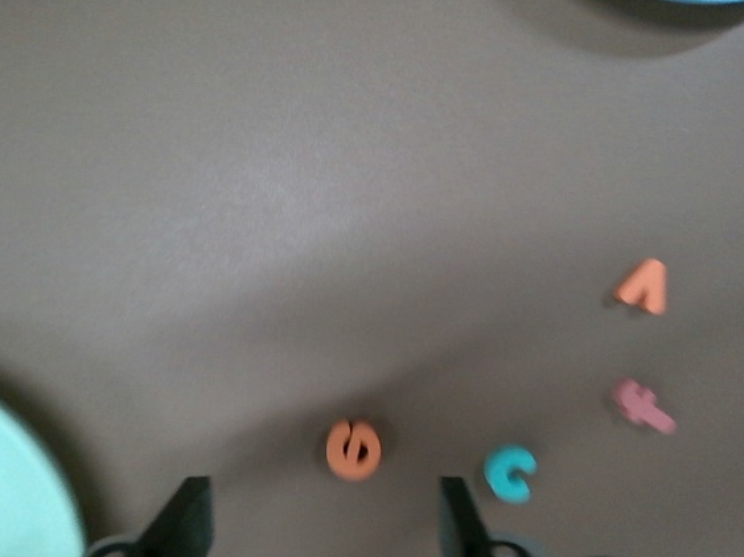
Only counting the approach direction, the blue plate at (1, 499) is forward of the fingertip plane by 60mm.
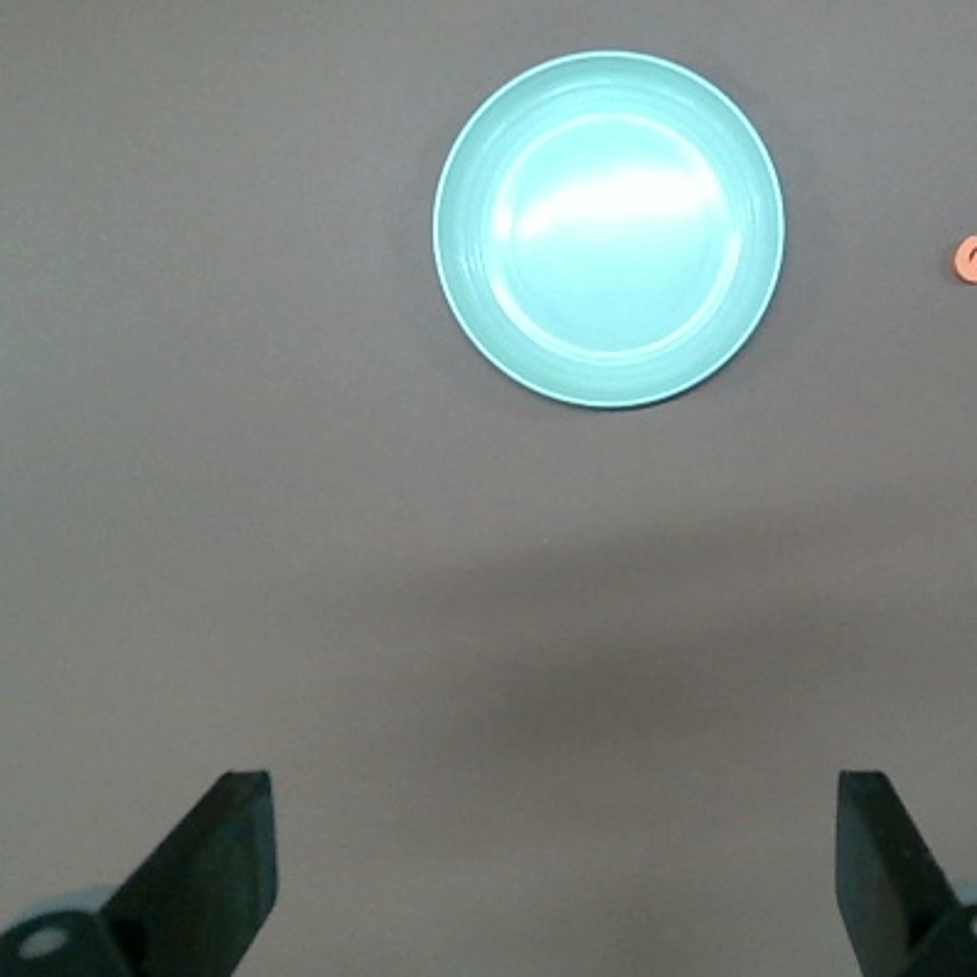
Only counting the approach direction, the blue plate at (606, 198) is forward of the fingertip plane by 403mm.
